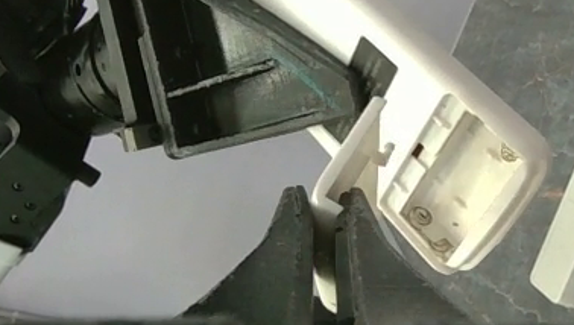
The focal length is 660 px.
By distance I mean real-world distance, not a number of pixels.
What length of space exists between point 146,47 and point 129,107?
24mm

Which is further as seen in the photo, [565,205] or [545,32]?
[545,32]

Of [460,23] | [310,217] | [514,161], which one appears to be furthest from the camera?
[460,23]

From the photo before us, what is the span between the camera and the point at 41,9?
30.6 centimetres

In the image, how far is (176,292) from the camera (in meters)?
0.839

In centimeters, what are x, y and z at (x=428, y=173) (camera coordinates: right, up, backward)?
(4.2, -0.3, -19.3)

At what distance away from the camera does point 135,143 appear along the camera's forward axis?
0.257m

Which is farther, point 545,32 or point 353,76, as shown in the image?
point 545,32

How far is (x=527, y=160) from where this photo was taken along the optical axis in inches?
6.70

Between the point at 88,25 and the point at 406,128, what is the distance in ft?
0.581

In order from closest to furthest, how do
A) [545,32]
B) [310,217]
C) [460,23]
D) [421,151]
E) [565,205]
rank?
[310,217]
[421,151]
[565,205]
[545,32]
[460,23]

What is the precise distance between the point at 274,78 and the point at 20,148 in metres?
0.167

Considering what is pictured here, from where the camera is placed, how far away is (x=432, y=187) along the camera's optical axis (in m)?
0.194

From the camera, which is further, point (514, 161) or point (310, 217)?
point (514, 161)

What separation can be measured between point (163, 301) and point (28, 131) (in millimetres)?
540

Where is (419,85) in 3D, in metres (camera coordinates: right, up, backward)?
(0.039, 0.022, -0.188)

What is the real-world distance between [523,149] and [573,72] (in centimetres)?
33.5

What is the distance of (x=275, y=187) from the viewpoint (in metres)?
0.801

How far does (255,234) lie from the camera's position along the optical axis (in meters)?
0.822

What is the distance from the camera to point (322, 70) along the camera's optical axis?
0.679 feet

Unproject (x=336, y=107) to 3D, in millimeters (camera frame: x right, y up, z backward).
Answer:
(16, 18, -206)

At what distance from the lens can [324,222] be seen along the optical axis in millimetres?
125

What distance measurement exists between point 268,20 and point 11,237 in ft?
0.747
